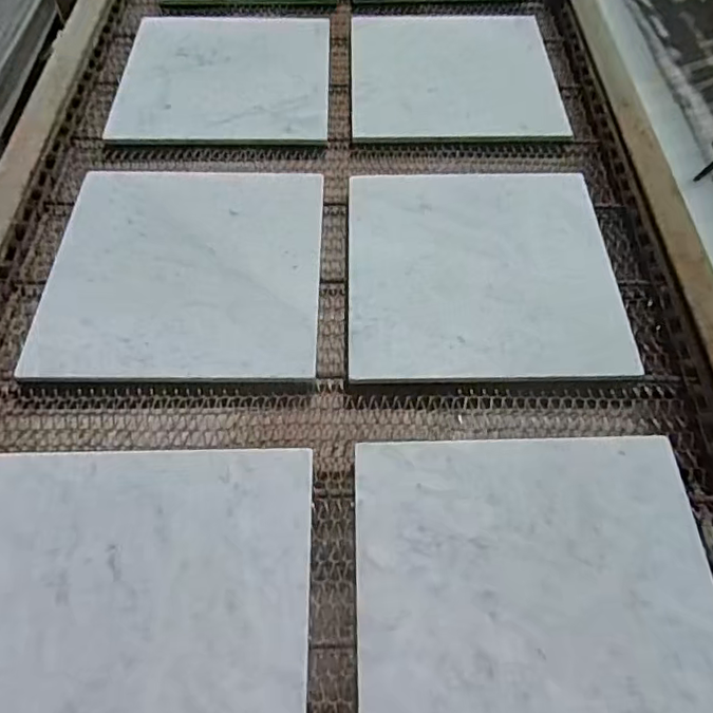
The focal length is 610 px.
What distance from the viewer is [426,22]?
972 mm

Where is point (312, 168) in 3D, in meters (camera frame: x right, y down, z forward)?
(-0.059, -0.252, 0.807)

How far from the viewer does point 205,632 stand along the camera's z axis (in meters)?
0.509

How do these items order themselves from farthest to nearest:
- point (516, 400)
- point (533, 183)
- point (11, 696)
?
point (533, 183)
point (516, 400)
point (11, 696)

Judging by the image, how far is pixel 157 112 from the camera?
0.845 metres

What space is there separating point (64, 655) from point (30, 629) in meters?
0.038

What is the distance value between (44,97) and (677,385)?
2.931 feet

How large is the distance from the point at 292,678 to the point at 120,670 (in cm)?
13.4

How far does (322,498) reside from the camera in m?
0.580

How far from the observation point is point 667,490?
1.819 ft

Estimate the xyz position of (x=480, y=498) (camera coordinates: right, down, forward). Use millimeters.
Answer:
(113, 129, 564)

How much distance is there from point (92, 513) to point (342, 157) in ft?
1.728

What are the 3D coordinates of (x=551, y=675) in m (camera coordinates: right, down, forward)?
(0.155, 0.252, 0.494)

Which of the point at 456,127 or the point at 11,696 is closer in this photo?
the point at 11,696

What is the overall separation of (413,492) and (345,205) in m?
0.385

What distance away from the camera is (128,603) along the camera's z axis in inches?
20.37

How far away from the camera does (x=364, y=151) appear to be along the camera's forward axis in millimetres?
818

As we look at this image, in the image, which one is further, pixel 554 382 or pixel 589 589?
pixel 554 382

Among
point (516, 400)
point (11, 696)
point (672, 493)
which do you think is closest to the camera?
point (11, 696)

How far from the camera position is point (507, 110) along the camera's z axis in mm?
838

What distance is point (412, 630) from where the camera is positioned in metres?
0.507

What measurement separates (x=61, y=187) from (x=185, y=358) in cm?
32.6

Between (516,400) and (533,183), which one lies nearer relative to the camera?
(516,400)
